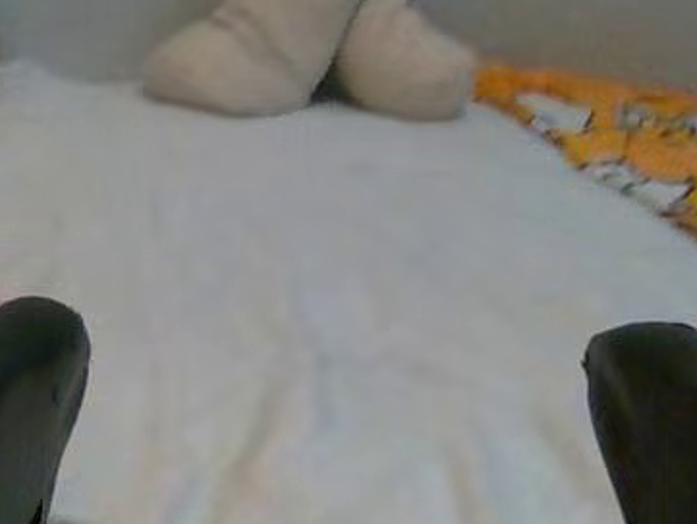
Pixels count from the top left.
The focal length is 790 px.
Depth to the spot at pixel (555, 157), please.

It's 1.055 metres away.

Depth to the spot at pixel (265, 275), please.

It's 0.629 metres away.

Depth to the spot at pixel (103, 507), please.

It's 0.357 metres away.

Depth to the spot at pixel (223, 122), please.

It's 1.008 metres away.

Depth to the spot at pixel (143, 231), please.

It's 0.679 metres away.

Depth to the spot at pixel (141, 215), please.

It's 0.711 metres away.

